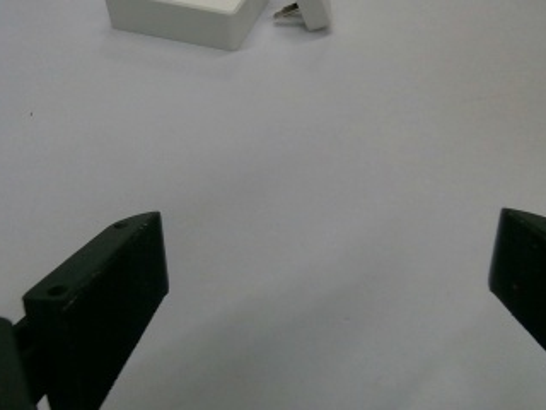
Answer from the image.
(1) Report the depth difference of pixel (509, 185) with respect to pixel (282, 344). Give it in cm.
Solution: 5.0
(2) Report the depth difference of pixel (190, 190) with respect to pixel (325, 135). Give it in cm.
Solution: -2.6
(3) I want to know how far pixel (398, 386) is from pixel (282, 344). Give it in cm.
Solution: 4.1
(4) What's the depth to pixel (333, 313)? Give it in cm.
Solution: 13.5
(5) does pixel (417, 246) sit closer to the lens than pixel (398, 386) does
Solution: no
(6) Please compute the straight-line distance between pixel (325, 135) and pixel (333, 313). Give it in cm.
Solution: 9.7
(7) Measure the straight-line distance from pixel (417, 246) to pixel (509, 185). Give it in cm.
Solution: 6.7
